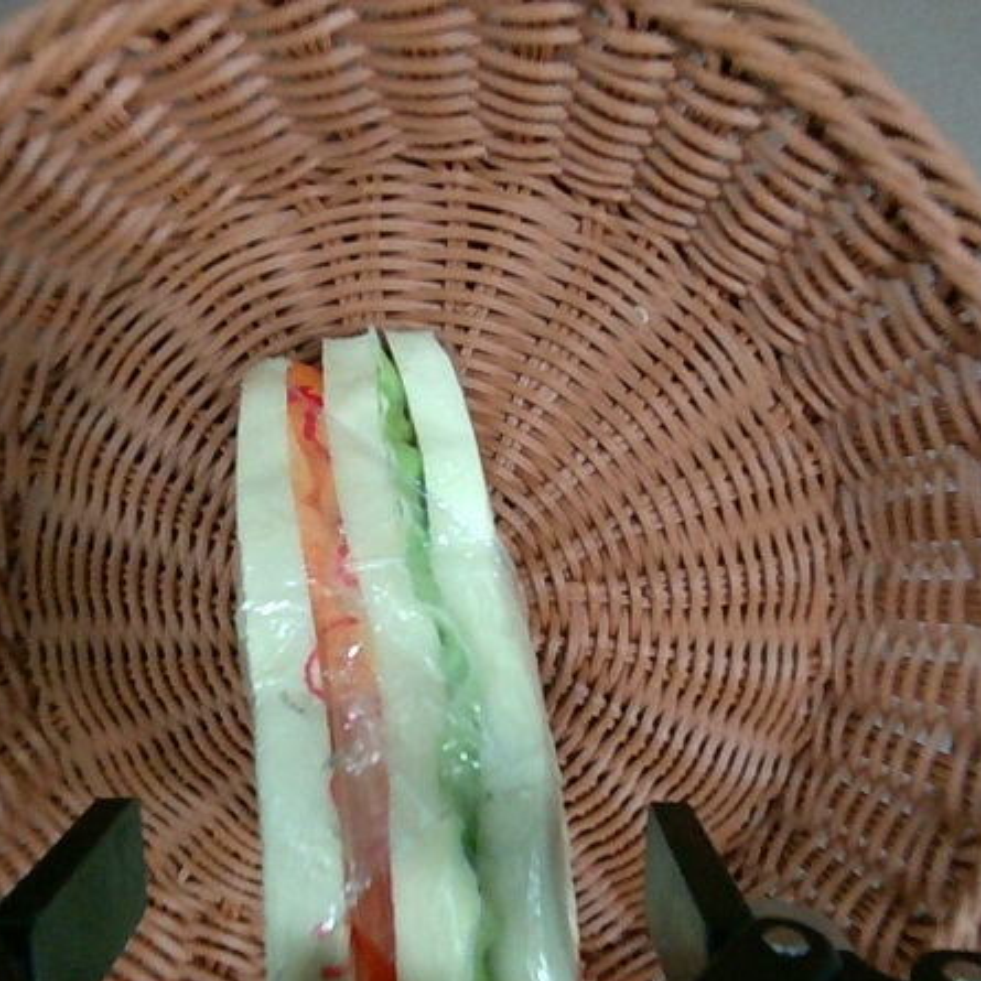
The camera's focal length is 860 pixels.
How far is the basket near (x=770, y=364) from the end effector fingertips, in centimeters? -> 13.6
